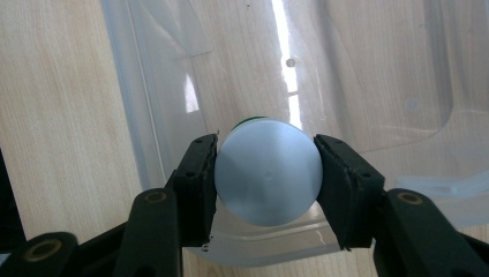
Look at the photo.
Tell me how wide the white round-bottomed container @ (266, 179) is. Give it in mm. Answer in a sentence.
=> Edge to edge, the white round-bottomed container @ (266, 179) spans 39 millimeters.
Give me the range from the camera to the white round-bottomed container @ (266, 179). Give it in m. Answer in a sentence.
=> The estimated depth of the white round-bottomed container @ (266, 179) from the camera is 0.089 meters.
